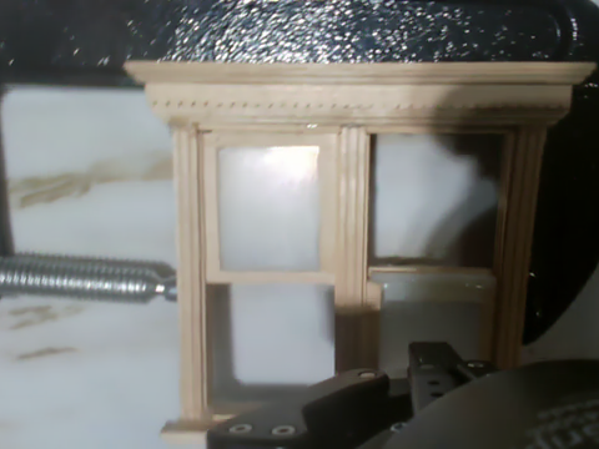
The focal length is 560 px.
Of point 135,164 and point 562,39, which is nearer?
point 562,39

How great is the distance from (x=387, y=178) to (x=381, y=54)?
50 mm

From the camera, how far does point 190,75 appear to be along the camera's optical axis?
0.669 ft

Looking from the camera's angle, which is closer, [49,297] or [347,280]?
[347,280]

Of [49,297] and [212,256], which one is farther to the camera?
[49,297]

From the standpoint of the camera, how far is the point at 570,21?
0.20 m

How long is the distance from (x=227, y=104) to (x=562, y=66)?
4.61 inches

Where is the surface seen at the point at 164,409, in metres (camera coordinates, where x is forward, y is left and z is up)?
(0.270, 0.063, -0.087)

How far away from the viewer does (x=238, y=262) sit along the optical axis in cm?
23.0

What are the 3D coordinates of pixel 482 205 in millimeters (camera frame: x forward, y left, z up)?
(232, -77, 8)

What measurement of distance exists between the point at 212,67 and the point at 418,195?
97mm

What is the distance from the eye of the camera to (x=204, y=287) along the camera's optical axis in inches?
9.01

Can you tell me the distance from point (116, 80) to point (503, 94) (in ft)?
0.48

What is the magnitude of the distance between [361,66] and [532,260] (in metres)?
0.10

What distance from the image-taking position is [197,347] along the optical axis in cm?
23.0

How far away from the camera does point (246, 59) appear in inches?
8.67

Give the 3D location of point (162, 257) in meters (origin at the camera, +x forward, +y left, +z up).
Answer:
(0.256, 0.061, -0.015)

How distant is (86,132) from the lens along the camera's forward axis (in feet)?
0.81

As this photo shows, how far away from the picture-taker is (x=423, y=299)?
22.2 centimetres

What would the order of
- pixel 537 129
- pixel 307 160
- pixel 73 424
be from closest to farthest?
pixel 537 129
pixel 307 160
pixel 73 424

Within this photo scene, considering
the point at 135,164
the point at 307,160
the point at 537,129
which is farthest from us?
the point at 135,164

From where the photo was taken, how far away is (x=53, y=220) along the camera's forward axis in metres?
0.26

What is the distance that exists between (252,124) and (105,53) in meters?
0.07
